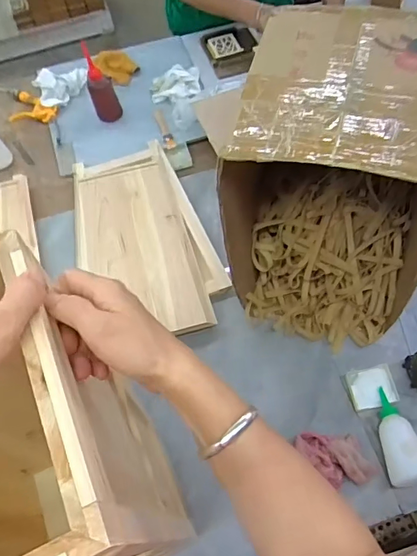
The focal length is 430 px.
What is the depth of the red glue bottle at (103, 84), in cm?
102.4
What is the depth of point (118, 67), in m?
1.123
